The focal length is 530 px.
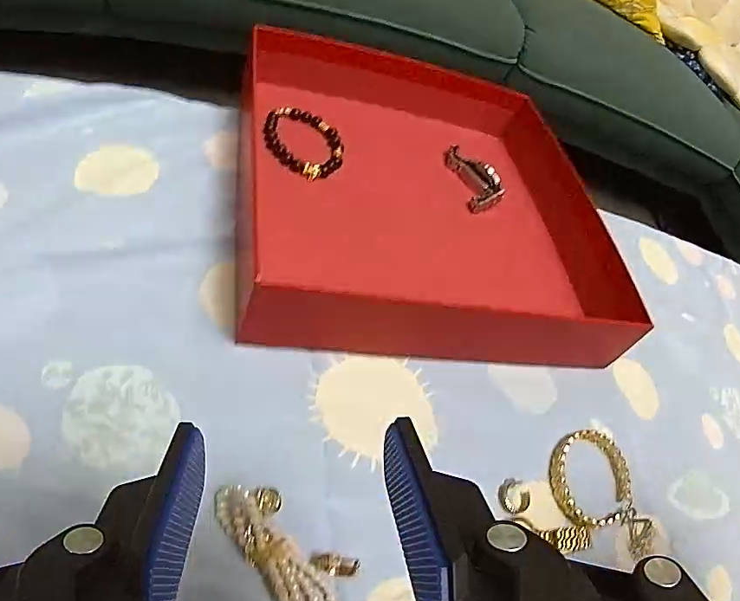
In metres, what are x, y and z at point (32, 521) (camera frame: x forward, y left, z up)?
(0.164, 0.127, -0.086)

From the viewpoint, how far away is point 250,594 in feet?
0.596

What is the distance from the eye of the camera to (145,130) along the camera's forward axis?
31.2 cm

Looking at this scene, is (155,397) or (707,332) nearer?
(155,397)

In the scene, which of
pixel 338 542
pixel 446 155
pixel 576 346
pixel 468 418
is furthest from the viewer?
pixel 446 155

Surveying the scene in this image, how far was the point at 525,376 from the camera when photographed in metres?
0.301

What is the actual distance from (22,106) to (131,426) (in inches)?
9.33

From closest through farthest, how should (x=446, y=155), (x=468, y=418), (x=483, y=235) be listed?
(x=468, y=418), (x=483, y=235), (x=446, y=155)

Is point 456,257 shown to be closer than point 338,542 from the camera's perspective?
No

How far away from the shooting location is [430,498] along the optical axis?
0.089 meters

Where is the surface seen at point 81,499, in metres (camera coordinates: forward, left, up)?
(0.178, 0.111, -0.079)

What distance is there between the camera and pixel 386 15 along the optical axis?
76.9 centimetres

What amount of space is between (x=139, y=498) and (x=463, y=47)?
897 mm

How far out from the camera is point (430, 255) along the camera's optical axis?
0.333 m

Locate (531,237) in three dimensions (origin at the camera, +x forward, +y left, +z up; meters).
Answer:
(0.385, -0.120, 0.046)

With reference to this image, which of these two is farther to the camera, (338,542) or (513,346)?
(513,346)

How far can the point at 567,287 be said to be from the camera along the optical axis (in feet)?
1.200

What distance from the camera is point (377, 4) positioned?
2.482 ft

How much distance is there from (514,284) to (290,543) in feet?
0.725

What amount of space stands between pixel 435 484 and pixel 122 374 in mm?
172

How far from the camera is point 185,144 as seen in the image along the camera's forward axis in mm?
316

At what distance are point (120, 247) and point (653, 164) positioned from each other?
3.829 feet
